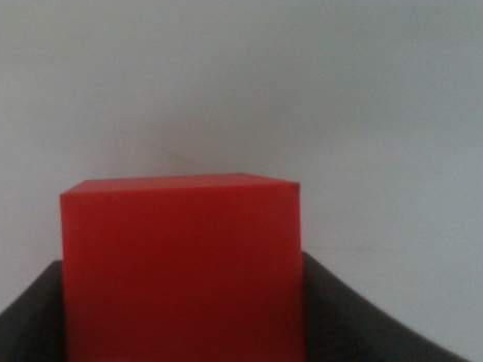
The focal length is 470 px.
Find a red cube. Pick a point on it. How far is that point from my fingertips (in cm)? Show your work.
Where the fingertips would meet: pixel (189, 290), depth ≈ 11.9 cm
Red cube: pixel (184, 264), depth ≈ 10.1 cm
Forward = object depth - fingertip depth = 10.1 - 11.9 = -1.8 cm
Right of the fingertips ≈ -0.2 cm
Down from the fingertips ≈ -1.0 cm
Straight-line distance = √(forward² + right² + down²) = √((-1.8)² + (-0.2)² + (-1.0)²) = 2.1 cm
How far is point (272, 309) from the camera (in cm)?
10.3
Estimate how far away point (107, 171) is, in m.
0.164
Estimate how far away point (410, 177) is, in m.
0.173
